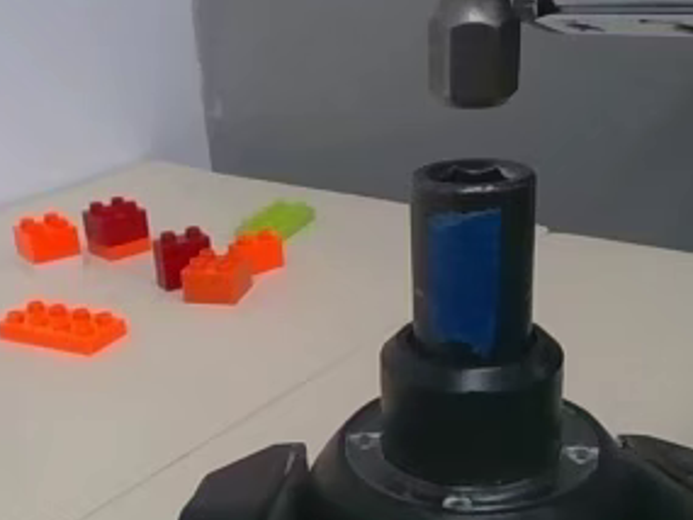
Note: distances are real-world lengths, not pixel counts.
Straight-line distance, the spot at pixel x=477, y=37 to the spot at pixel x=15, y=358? About 44.3 cm
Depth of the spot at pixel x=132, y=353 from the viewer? About 48.2 cm
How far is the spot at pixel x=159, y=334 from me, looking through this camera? About 50.5 cm
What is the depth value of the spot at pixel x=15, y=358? About 48.4 cm
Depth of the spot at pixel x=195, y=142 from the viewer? About 90.1 cm
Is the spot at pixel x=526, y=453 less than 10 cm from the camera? Yes
